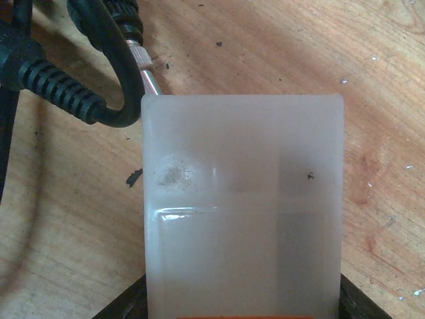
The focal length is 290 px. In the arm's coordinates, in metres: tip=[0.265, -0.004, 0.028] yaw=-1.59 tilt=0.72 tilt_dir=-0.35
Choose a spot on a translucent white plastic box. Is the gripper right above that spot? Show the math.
Translucent white plastic box: at (241, 186)
Where the gripper would land: (245, 284)
Gap right in the image ≈ -0.009 m
Gap up in the image ≈ 0.026 m
Image right, in the arm's axes = (cos(yaw), sin(yaw)) = (cos(-1.59), sin(-1.59)) = (-0.019, -1.000)
Image up, in the arm's axes = (-sin(yaw), cos(yaw)) = (1.000, -0.019)
Move = gap right × image right + gap up × image up = -0.009 × (-0.019, -1.000) + 0.026 × (1.000, -0.019) = (0.026, 0.009) m
New position = tip + move = (0.265, -0.004) + (0.026, 0.009) = (0.291, 0.005) m
Distance to move = √(0.026² + 0.009²) = 0.028 m
Lined up (within 0.02 m)? 0.028 ≥ 0.02, so no
